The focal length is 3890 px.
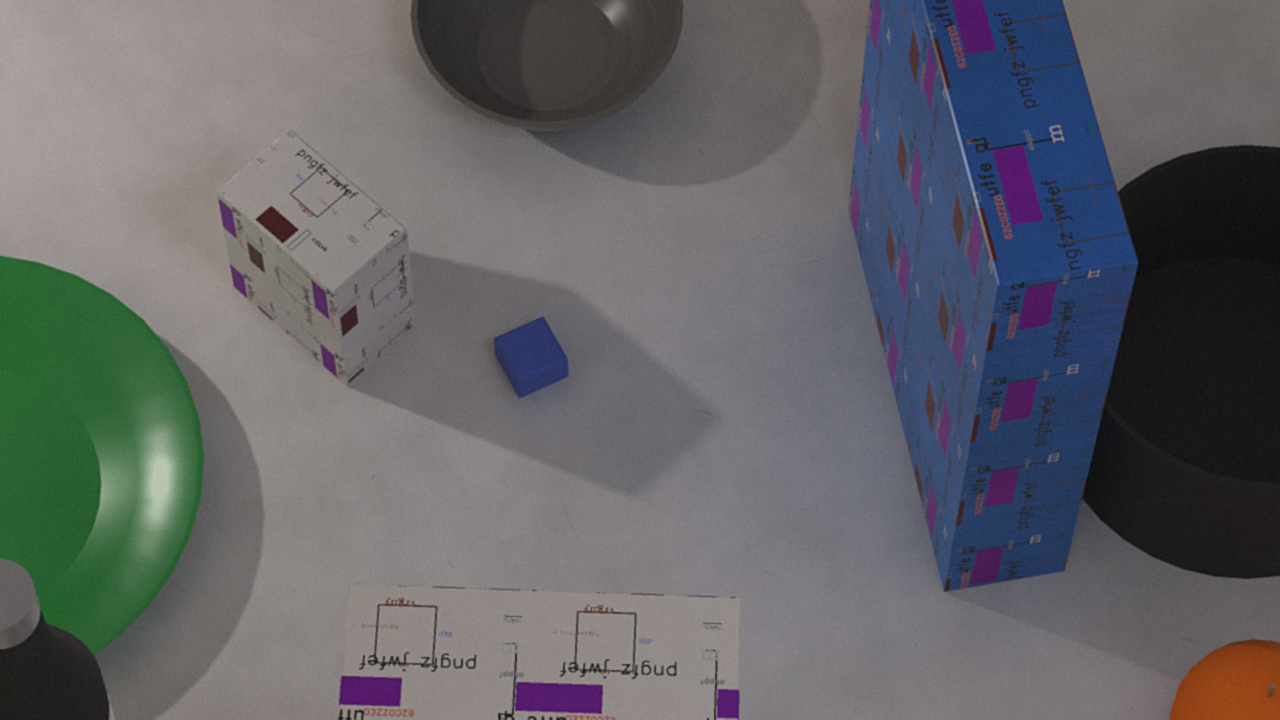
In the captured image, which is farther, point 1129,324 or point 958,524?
point 1129,324

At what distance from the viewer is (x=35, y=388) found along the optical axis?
1.764 metres

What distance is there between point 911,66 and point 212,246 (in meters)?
0.385

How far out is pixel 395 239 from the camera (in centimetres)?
170.6

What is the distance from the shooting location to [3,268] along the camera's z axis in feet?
5.814

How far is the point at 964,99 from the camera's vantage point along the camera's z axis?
151.5 centimetres

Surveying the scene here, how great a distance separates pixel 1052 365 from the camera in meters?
1.545

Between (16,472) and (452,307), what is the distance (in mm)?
212

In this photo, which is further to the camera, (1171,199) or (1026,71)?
(1171,199)

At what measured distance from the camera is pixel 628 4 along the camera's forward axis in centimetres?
185.4

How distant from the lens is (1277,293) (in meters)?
1.790

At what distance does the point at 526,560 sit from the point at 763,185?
22.2cm

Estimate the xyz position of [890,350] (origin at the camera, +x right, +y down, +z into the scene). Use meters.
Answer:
(0.113, -0.004, 1.758)

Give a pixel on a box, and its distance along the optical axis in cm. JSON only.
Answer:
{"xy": [318, 256], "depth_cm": 170.1}

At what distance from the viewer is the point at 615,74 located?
1.843 meters

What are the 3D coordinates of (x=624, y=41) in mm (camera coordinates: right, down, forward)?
(-7, -152, 1851)

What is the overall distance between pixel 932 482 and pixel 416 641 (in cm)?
31.0
